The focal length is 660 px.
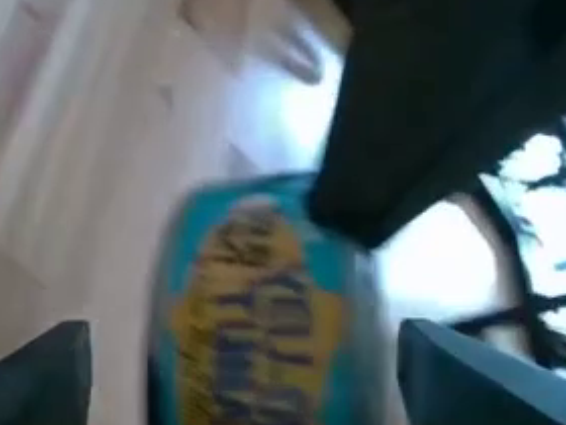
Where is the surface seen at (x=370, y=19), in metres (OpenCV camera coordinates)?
(0.015, -0.034, 0.120)

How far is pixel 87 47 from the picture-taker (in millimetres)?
220

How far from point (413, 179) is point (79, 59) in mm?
147

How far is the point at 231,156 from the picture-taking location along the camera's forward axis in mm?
280

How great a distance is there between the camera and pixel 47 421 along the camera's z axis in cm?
7.8

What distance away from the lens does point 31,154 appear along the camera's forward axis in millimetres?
180

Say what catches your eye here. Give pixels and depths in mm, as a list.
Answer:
- can (271, 383): 93 mm

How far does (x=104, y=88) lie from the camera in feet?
0.721

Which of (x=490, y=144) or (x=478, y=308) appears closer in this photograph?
(x=490, y=144)

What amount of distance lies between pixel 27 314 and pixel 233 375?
8.7 cm

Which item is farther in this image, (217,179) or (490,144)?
(217,179)

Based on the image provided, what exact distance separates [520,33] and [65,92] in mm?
141

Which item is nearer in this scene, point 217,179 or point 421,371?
point 421,371

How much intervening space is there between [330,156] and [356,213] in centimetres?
1.1

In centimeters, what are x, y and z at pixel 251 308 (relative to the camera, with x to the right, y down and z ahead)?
(-0.5, 1.4, 9.7)

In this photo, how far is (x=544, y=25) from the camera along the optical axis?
0.113 m

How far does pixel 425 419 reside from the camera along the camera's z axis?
0.323ft

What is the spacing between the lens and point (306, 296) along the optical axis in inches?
3.81
